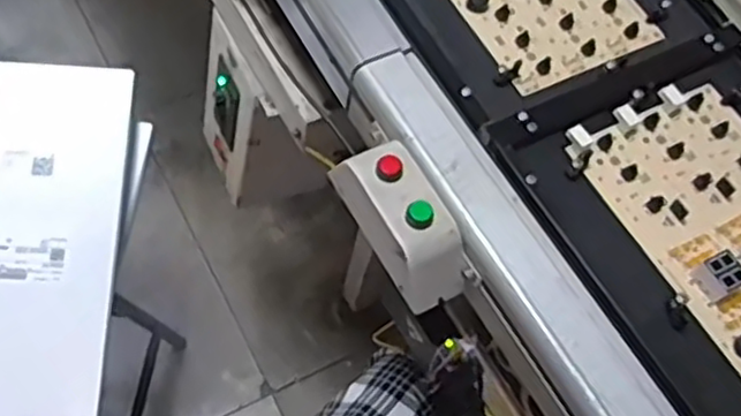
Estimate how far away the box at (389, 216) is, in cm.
50.4
